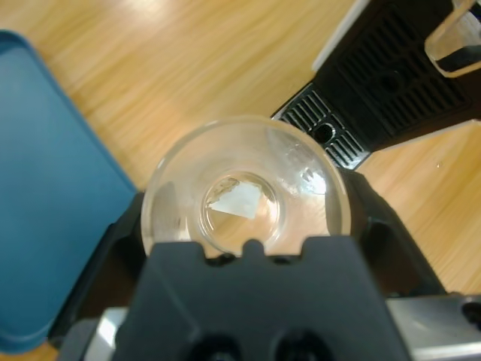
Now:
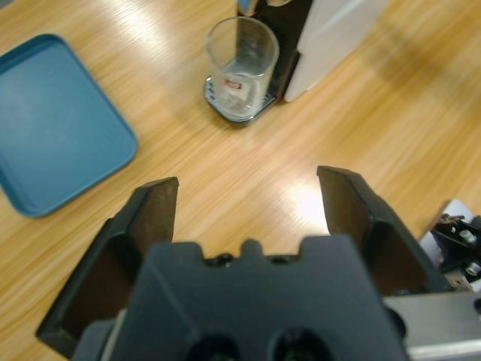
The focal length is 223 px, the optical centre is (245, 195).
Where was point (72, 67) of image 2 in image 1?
[42, 91]
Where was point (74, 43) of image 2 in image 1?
[43, 47]
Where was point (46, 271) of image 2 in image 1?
out of view
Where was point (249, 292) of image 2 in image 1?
on the gripper
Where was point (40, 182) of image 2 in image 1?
[15, 288]
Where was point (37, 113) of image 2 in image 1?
out of view
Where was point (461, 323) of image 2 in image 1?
on the gripper
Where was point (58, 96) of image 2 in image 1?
[24, 145]
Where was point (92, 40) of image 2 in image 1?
[71, 41]
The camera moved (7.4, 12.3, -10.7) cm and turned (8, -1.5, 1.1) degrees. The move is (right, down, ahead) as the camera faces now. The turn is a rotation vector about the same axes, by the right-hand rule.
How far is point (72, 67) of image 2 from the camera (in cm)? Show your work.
In image 1: (42, 91)
Lens distortion: small
With the camera's turn undone = (42, 91) rotated by (-8, 1.5, -1.1) degrees = (61, 132)
Shift in y = 132 - 67 = 65 px
Pixels from centre = 132 - 195 = -63 px
Depth = (focal length * move down - pixels from centre * move ahead) / shift = (223 * 12.3 - (-63) * (-10.7)) / 65 = (2742.9 - 674.1) / 65 = 2068.8 / 65 = 31.8 cm
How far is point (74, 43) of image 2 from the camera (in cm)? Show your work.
In image 1: (43, 47)
Lens distortion: too large to triangulate
Estimated depth ≈ 31.9 cm
